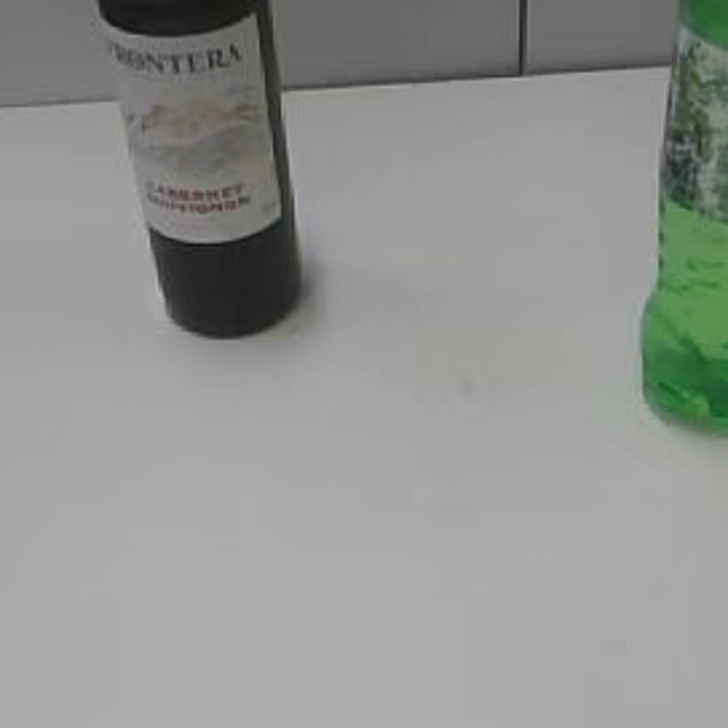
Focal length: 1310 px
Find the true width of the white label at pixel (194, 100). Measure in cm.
5.4 cm wide.

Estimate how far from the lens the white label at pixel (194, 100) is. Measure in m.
The depth is 0.477 m.

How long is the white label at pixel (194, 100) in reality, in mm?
82 mm, roughly.

